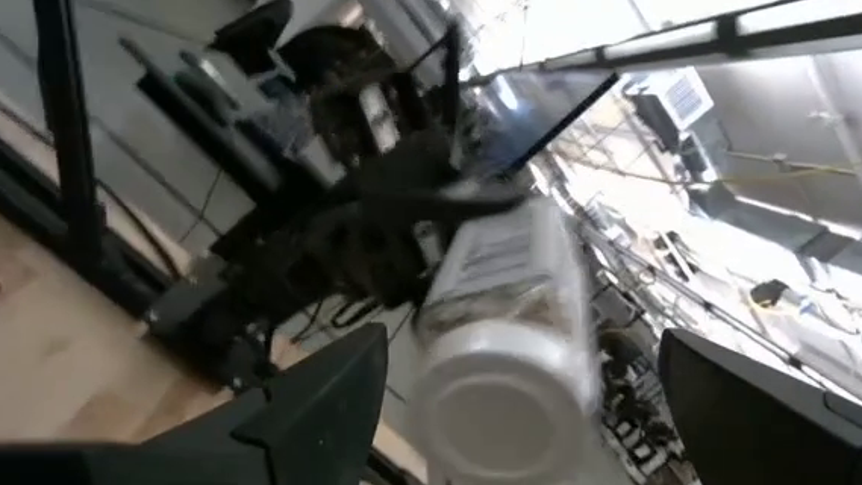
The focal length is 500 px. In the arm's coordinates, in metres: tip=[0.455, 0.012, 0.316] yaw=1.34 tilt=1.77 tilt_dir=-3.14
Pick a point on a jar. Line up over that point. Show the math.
Jar: at (503, 337)
Spot straight below the gripper: (514, 358)
Offset right in the image ≈ -0.004 m
Offset up in the image ≈ 0.004 m
Image right, in the arm's axes = (cos(yaw), sin(yaw)) = (cos(1.34), sin(1.34)) = (0.229, 0.973)
Image up, in the arm's axes = (-sin(yaw), cos(yaw)) = (-0.973, 0.229)
Move = offset right × image right + offset up × image up = -0.004 × (0.229, 0.973) + 0.004 × (-0.973, 0.229) = (-0.005, -0.003) m
Goal = tip + move = (0.455, 0.012) + (-0.005, -0.003) = (0.450, 0.009) m
Length of the move = √((-0.005)² + (-0.003)²) = 0.006 m
Lined up before moving (within 0.02 m)? 0.006 < 0.02, so yes
